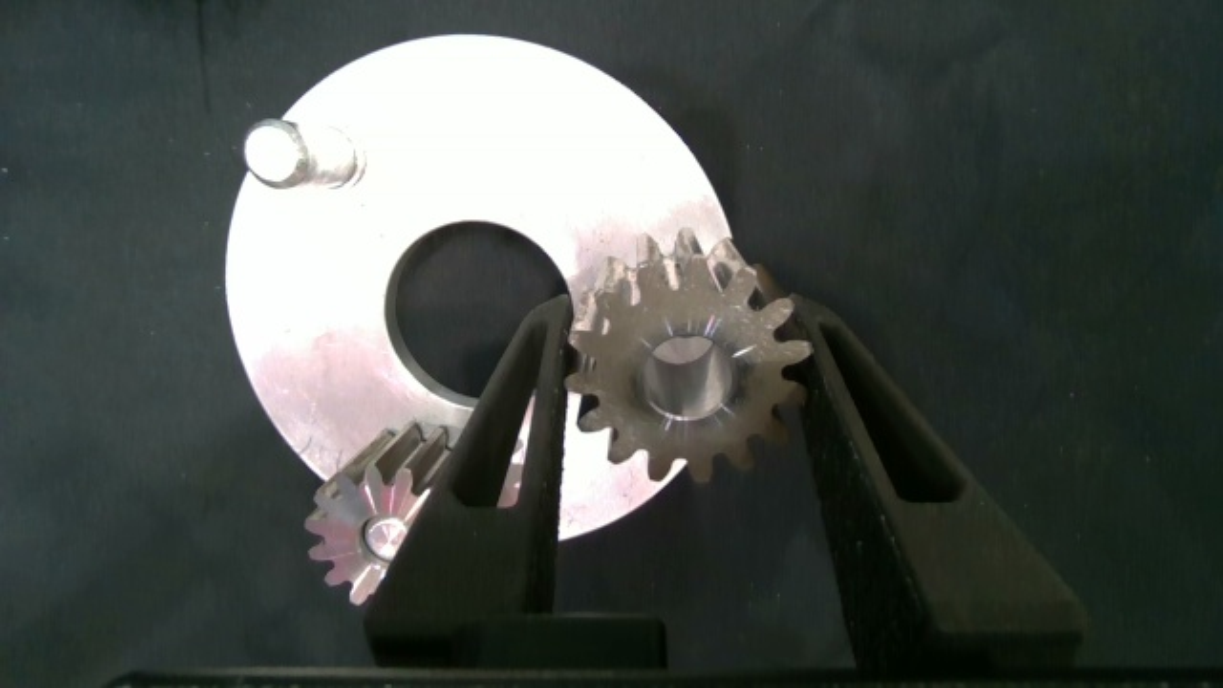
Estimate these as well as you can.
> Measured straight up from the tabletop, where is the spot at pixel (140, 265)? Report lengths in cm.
0.0 centimetres
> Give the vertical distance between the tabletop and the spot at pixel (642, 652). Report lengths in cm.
11.6 centimetres
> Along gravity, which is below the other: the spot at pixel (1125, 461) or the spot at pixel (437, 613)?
the spot at pixel (1125, 461)
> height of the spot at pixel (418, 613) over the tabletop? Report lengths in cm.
11.2 centimetres
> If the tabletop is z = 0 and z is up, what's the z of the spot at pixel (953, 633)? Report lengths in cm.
11.1 centimetres
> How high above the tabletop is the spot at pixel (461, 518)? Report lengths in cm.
10.1 centimetres
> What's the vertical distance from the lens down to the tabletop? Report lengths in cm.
16.5 centimetres
